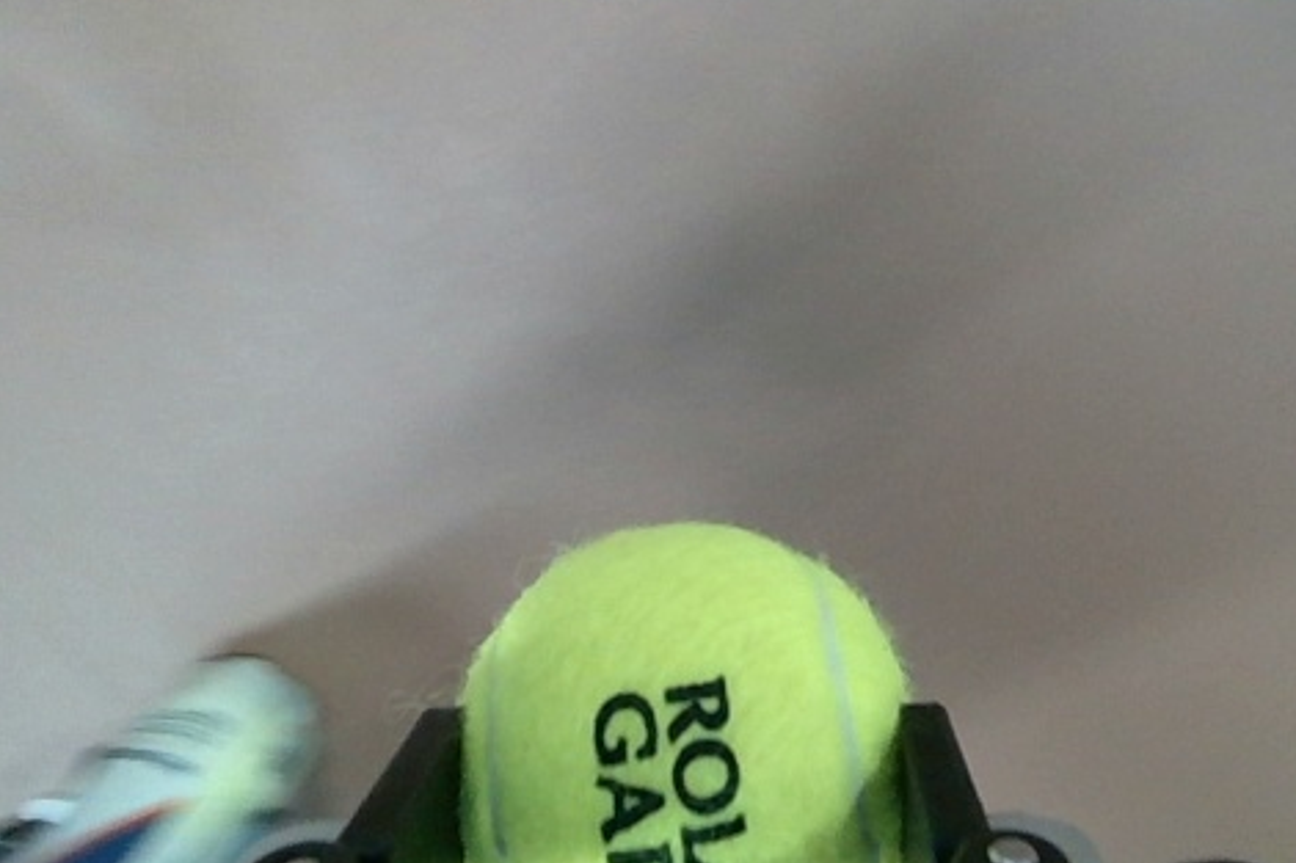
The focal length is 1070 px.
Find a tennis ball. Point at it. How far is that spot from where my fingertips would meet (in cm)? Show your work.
Where the fingertips would meet: at (683, 748), depth ~ 16.4 cm
Tennis ball: at (682, 798), depth ~ 12.9 cm
Forward = object depth - fingertip depth = 12.9 - 16.4 = -3.5 cm
Right of the fingertips ~ 0.2 cm
Down from the fingertips ~ -0.7 cm
Distance = sqrt(forward**2 + right**2 + down**2) = sqrt((-3.5)**2 + 0.2**2 + (-0.7)**2) = 3.6 cm
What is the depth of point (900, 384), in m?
0.40
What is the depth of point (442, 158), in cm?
39.6
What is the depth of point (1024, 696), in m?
0.45
